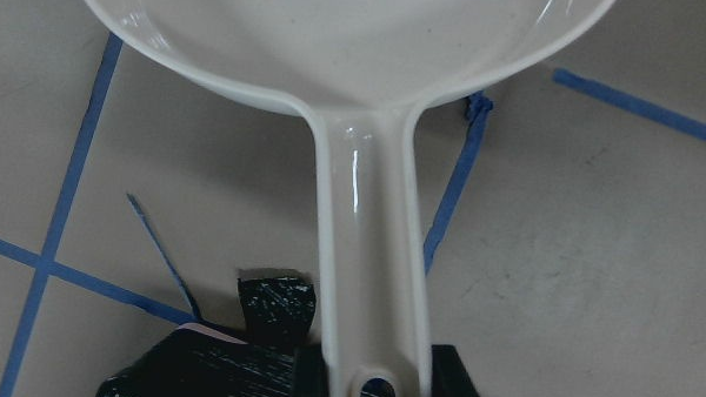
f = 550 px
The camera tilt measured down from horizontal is 83°.
